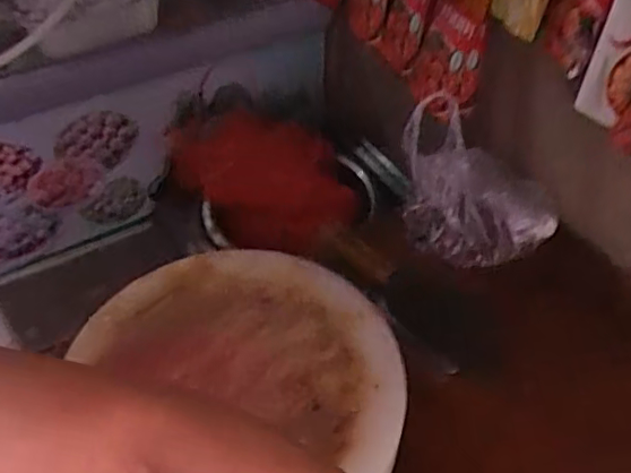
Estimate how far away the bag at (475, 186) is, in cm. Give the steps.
Opposite edges: (414, 108), (543, 242)
True span: about 29.0 cm
Span in pixels = sqrt((543 - 414)^2 + (242 - 108)^2) = 186 px
Focal length: about 650 px
Depth = focal length * true span / span in pixels = 650 * 29.0 / 186 = 101.3 cm
